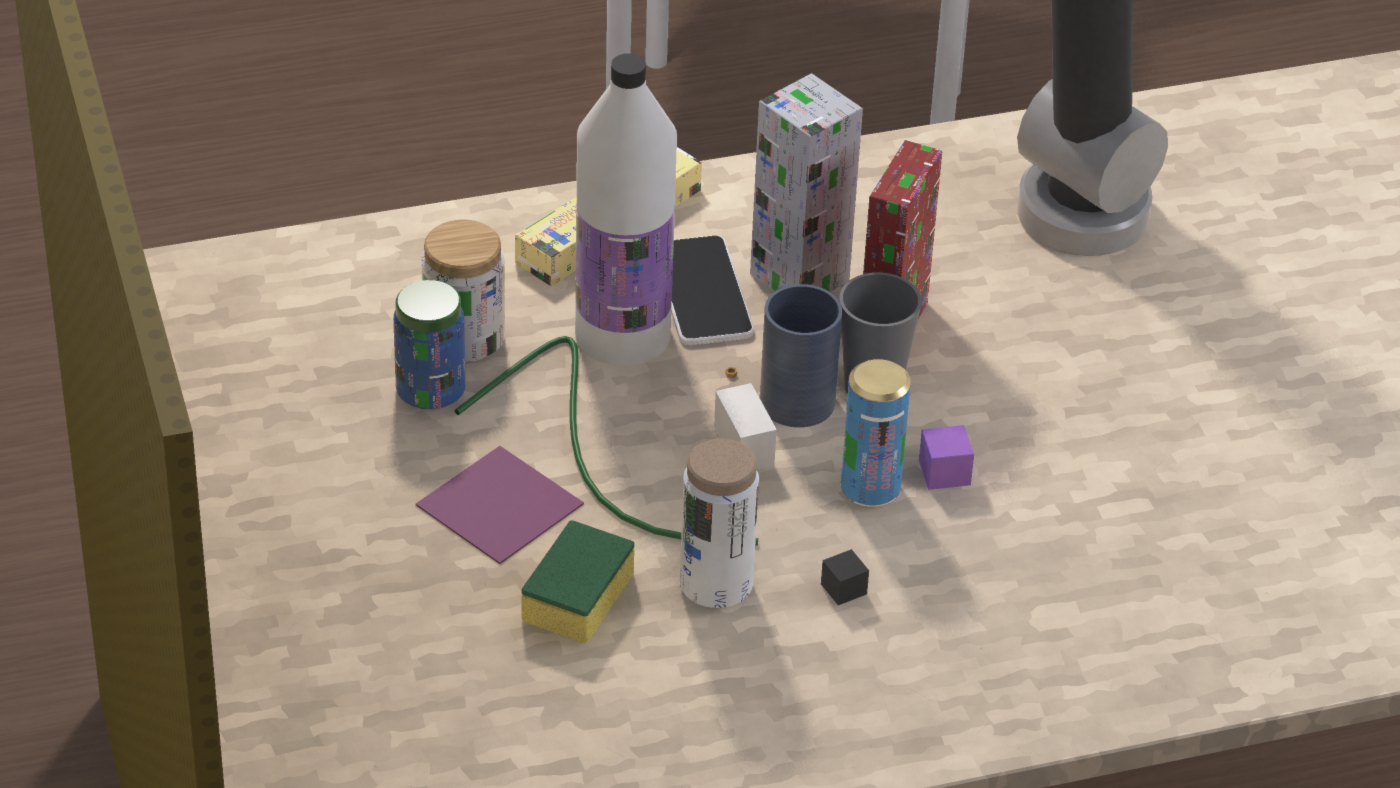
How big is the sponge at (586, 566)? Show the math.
Real size ≈ 10.2 cm
Edge pixels: (545, 629), (609, 533)
Apparent size = √((609 − 545)² + (629 − 533)²) = 115 px
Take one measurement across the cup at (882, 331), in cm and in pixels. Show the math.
Real size ≈ 6.4 cm
Edge pixels: (842, 334), (914, 330)
Apparent size = √((914 − 842)² + (334 − 330)²) = 72 px
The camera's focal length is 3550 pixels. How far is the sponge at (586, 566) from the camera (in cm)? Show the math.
Depth = focal length × real size ÷ apparent size = 3550 × 10.2 ÷ 115 = 314.9 cm
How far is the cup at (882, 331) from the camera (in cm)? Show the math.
Depth = focal length × real size ÷ apparent size = 3550 × 6.4 ÷ 72 = 315.6 cm
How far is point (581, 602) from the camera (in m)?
2.97
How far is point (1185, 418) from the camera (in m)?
3.22
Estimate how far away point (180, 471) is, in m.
2.40
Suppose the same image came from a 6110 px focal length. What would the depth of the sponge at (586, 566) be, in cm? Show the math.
Depth = focal length × real size ÷ apparent size = 6110 × 10.2 ÷ 115 = 541.9 cm
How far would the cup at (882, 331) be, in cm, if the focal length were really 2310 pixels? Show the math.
Depth = focal length × real size ÷ apparent size = 2310 × 6.4 ÷ 72 = 205.3 cm
